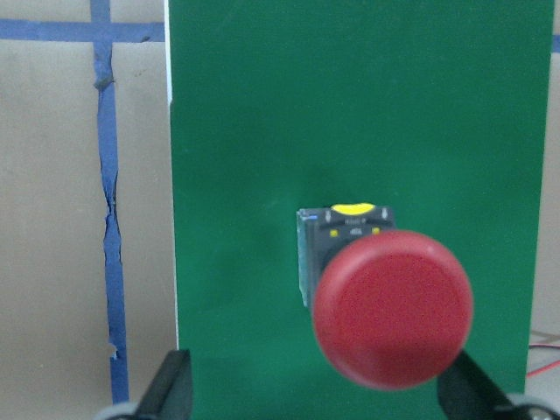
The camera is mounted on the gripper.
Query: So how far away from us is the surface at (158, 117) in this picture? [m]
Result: about 0.223 m
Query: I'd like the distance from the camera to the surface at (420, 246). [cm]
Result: about 10.5 cm
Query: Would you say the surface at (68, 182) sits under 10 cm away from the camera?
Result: no
